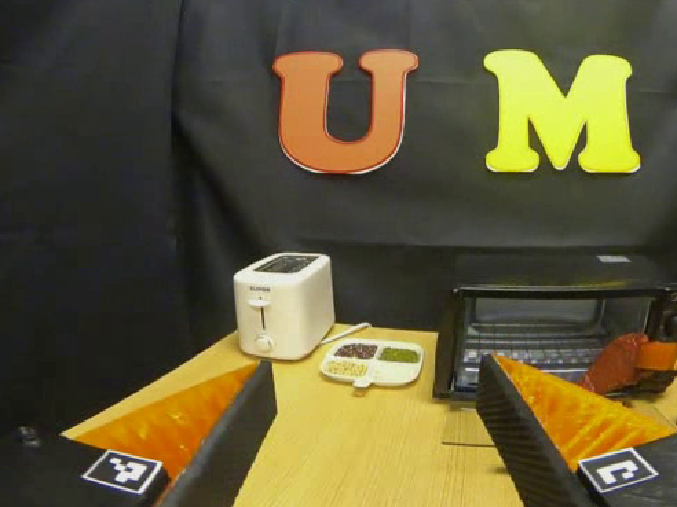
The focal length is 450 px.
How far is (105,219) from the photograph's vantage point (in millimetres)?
768

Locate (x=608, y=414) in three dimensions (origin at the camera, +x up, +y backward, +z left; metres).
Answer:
(-0.055, -0.099, -0.072)

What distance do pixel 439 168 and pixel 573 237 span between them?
31.9 centimetres

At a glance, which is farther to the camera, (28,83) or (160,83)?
(160,83)

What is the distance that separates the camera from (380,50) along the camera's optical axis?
82.4cm

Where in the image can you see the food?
(614,362)

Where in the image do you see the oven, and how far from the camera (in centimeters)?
(559,313), 69.2 centimeters

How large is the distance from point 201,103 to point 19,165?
0.43 metres

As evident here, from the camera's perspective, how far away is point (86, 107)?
2.227ft

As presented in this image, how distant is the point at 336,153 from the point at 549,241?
483 millimetres

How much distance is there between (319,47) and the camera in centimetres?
85.2

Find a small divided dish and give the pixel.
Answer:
(373, 362)

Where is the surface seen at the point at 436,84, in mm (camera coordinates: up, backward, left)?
(385, -809, -197)

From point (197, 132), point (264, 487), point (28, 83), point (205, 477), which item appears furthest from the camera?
point (197, 132)

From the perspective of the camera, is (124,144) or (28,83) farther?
(124,144)

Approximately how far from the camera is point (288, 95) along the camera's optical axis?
0.88 metres

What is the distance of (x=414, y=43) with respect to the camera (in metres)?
0.81

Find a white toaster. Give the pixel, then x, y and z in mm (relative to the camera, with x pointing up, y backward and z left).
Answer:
[285,304], at (-88, -653, 79)

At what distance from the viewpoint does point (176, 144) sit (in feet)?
3.00

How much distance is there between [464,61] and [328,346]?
0.69m

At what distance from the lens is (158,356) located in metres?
0.93
